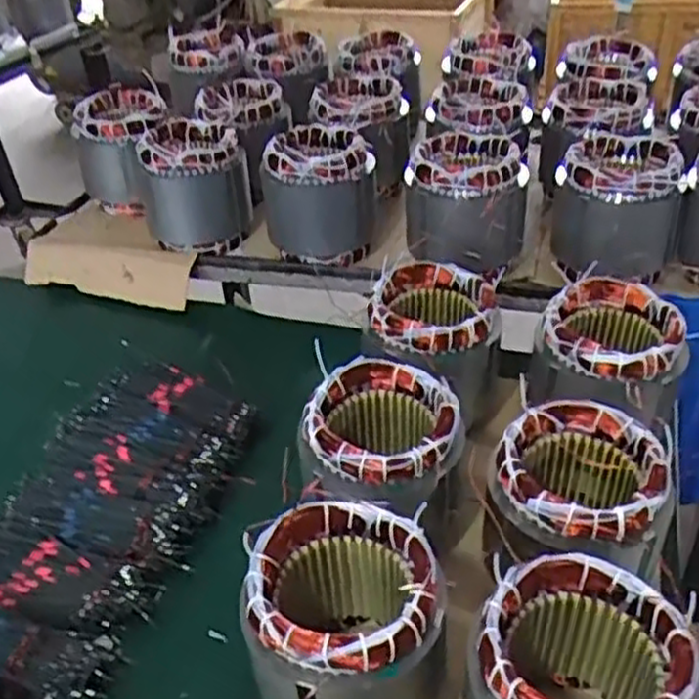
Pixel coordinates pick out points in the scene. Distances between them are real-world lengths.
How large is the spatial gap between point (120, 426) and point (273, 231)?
1.230ft

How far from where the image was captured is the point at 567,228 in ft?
3.450

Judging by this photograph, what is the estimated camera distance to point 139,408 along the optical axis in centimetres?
93.2

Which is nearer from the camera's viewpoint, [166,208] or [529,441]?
[529,441]

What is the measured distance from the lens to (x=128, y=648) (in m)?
0.714

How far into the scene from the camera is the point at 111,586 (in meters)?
0.742

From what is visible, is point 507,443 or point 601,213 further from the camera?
point 601,213

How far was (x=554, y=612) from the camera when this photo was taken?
595 mm

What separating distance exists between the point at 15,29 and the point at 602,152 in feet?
6.190

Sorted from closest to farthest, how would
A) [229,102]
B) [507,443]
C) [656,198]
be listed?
[507,443] → [656,198] → [229,102]

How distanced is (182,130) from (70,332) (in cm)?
36.0

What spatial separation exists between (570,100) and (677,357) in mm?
558

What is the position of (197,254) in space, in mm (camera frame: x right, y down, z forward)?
(-225, -140, 1153)

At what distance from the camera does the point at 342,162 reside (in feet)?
3.392

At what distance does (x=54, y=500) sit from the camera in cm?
82.2

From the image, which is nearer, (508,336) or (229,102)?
(508,336)

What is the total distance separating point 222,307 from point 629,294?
23.11 inches

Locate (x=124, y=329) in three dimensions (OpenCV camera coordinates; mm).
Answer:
(-324, -28, 1122)

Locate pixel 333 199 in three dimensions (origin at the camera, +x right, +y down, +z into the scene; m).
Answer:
(-0.021, -0.206, 1.068)

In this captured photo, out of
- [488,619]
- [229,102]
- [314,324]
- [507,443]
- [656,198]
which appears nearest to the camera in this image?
[488,619]

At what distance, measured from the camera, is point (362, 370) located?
0.760 m

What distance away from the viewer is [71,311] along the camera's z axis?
3.861ft

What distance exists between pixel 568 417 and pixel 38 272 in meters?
0.902
